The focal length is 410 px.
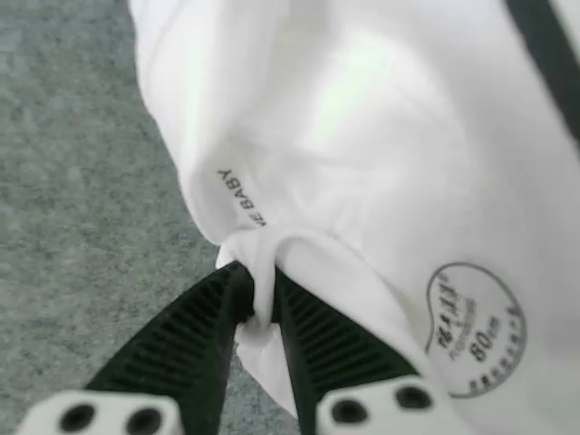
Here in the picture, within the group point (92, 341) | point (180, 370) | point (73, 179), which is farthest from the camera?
point (92, 341)

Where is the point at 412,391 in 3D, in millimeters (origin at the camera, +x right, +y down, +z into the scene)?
(24, 34, 79)

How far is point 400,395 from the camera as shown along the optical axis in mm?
78

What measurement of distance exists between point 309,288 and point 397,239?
2.7cm

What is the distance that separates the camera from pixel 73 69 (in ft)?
0.32

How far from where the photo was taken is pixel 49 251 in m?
0.12

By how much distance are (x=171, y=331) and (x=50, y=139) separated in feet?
0.19

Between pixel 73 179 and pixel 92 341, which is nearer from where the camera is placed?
pixel 73 179

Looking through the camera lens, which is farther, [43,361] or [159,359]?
[43,361]

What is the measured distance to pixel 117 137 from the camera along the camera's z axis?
0.10 m

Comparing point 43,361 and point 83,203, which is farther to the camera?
point 43,361

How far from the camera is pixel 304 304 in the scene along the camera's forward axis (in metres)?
0.10

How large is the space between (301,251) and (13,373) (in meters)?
0.10

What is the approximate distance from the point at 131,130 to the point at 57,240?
40 millimetres

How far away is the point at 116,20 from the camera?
9.2cm

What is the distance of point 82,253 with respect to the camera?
0.12 metres

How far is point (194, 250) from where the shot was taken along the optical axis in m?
0.11

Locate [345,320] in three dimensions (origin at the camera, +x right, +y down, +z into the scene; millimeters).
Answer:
(15, 26, 99)

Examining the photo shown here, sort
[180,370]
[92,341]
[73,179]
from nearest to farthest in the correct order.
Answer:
[180,370] → [73,179] → [92,341]

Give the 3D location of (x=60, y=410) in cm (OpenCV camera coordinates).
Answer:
(-4.0, 3.5, 7.3)

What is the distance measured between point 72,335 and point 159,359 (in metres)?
0.06

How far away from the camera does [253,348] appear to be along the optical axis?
0.13m
